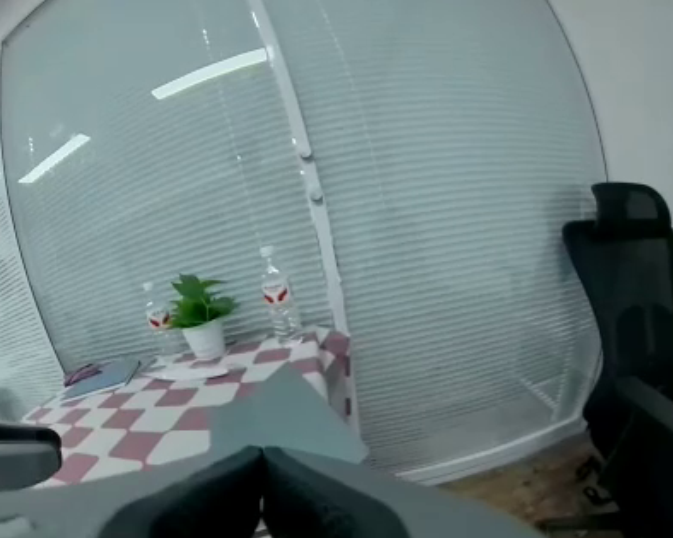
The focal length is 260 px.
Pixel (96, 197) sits 575 millimetres from the camera.
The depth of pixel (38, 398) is 577 millimetres.
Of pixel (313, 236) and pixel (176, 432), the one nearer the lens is pixel (176, 432).
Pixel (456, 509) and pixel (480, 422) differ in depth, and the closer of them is pixel (456, 509).
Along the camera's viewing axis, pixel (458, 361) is 780 millimetres out.
